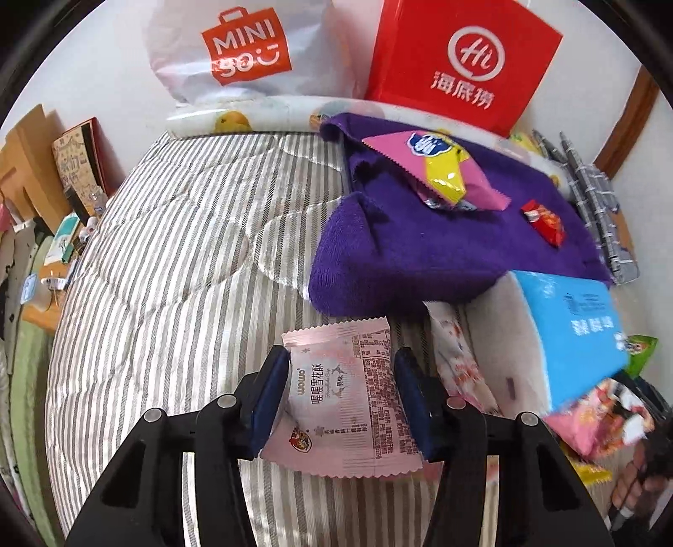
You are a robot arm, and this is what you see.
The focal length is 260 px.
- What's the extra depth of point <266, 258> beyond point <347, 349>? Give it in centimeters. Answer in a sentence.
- The front-to-back separation from point <347, 349> back to point <266, 258> is 6.6 centimeters.
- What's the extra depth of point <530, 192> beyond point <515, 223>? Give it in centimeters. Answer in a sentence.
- The front-to-back separation from point <515, 223> back to point <530, 192> is 4.8 centimeters.
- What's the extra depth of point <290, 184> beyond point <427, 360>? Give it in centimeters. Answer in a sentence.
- The front-to-back separation from point <427, 360> back to point <290, 184> is 6.3 centimeters.
